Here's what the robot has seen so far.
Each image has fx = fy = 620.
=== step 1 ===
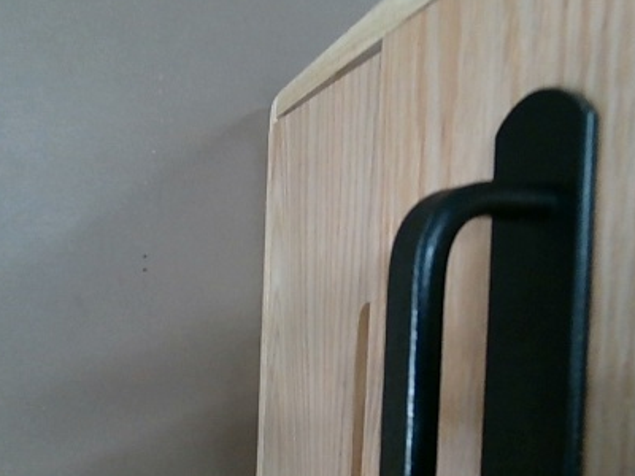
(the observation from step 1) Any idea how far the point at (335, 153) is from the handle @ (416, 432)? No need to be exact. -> approximately 16 cm
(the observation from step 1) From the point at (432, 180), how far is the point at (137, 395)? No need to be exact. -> approximately 24 cm
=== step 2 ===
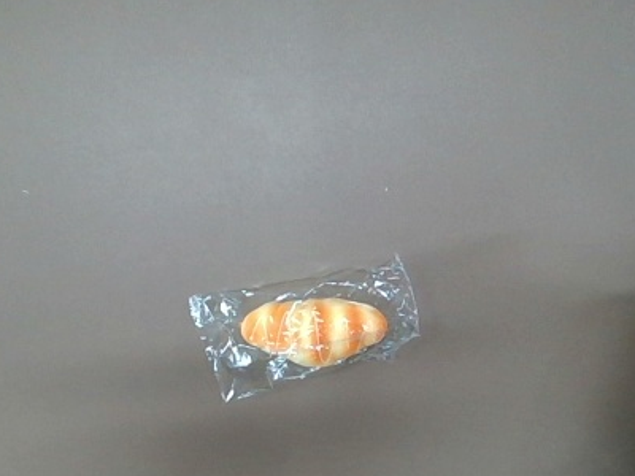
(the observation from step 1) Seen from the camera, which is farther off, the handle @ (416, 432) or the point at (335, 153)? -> the point at (335, 153)
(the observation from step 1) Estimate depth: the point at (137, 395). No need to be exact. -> approximately 34 cm
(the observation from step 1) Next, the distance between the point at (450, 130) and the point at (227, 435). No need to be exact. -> approximately 25 cm
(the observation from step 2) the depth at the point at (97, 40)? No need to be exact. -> approximately 55 cm
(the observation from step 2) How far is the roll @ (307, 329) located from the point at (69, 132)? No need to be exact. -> approximately 28 cm
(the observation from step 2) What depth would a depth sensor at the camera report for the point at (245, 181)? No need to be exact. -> approximately 56 cm
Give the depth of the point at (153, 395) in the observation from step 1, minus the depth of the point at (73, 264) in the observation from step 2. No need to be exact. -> -21 cm
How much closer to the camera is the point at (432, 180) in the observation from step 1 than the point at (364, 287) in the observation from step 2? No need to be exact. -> 39 cm
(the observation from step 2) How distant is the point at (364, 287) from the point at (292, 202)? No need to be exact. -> approximately 10 cm
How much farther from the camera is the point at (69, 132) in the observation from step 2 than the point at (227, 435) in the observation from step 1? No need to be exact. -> 19 cm
